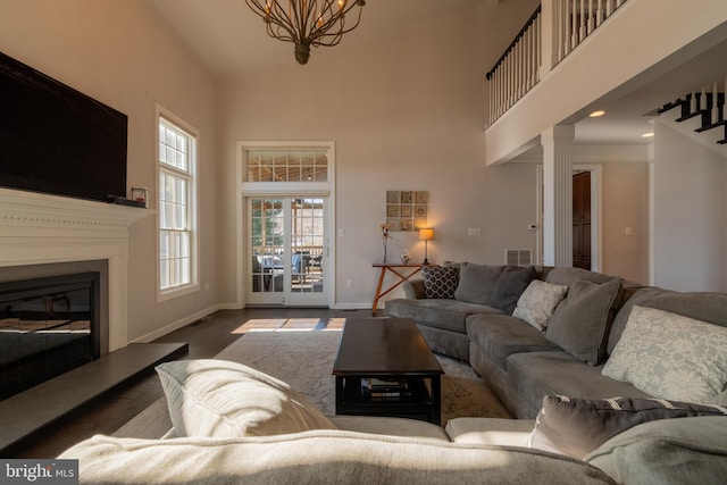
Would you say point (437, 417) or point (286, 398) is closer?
point (286, 398)

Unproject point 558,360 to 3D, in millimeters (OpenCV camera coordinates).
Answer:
(1113, 675, 1921)

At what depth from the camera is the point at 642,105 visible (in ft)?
12.1

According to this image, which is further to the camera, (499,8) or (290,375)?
(499,8)

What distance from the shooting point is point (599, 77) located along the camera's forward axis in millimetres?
2807

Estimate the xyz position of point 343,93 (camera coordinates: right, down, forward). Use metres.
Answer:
(-0.32, -2.41, 5.45)

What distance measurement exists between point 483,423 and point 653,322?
100cm

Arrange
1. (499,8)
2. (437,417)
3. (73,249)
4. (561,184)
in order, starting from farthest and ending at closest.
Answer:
(499,8) > (561,184) > (73,249) > (437,417)

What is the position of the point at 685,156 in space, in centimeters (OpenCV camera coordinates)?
(393, -105, 411)

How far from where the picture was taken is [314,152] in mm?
5578

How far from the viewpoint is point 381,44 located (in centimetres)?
545

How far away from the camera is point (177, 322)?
4.25m

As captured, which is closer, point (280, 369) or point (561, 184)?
point (280, 369)

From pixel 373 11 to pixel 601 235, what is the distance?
5000mm

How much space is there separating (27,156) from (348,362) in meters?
2.57

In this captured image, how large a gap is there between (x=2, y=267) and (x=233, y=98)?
4.08 metres

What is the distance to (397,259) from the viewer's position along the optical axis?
18.1 ft

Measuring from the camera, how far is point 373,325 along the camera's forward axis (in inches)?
108

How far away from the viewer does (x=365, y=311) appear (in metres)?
5.29

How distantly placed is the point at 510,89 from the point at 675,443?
505 cm

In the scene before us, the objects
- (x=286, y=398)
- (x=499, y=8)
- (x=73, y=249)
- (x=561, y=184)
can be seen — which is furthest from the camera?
(x=499, y=8)

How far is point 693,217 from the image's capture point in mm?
4094

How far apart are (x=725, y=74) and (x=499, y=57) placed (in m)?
3.03
